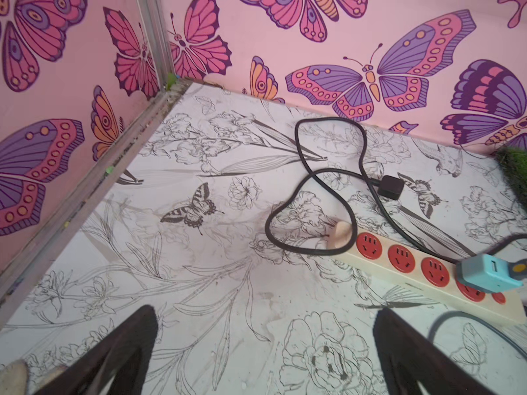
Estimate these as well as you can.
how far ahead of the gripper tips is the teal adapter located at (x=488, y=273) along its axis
12.5 cm.
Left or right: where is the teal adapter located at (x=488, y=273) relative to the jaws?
Right.
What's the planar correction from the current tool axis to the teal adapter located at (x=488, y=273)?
Right: 25.4 cm, then down: 10.4 cm.
